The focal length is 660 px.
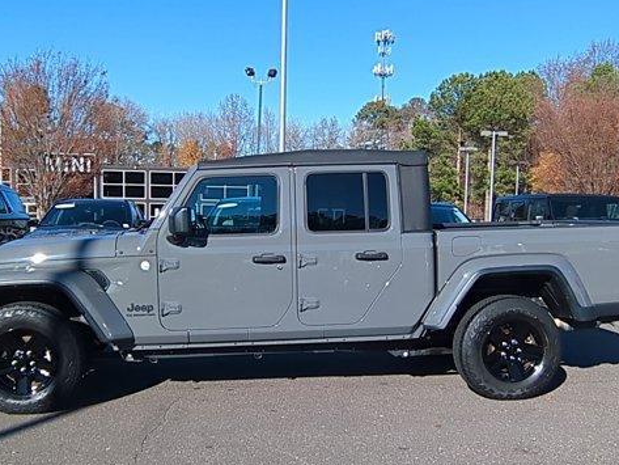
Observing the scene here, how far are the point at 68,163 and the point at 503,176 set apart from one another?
3147 centimetres

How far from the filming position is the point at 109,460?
4.18 metres

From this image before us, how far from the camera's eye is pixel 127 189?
34443mm

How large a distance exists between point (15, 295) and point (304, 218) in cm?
239

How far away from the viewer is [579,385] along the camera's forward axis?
5952 millimetres

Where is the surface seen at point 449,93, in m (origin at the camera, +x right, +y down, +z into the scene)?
(10.96, -10.85, 52.98)

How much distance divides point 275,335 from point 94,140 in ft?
86.3

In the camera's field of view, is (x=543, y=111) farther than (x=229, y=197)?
Yes

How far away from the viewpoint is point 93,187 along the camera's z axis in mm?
32026

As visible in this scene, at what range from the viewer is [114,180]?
112 ft

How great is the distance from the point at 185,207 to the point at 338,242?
124 cm

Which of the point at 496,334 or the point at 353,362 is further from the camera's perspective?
the point at 353,362

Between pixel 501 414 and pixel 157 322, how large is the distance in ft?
9.08

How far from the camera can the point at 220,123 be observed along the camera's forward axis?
167ft

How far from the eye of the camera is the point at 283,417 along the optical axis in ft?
16.4

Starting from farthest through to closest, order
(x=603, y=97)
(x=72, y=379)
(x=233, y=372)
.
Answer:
(x=603, y=97), (x=233, y=372), (x=72, y=379)

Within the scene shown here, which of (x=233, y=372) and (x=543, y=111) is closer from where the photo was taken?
(x=233, y=372)

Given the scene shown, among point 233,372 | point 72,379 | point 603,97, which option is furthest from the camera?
point 603,97

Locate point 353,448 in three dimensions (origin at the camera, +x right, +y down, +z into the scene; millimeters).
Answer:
(298, 1445, 4397)

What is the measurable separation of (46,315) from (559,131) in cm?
3014

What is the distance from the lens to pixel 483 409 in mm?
5266

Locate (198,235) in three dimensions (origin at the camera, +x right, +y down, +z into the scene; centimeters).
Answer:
(-88, 2, 520)

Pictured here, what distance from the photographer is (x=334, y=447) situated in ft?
14.5
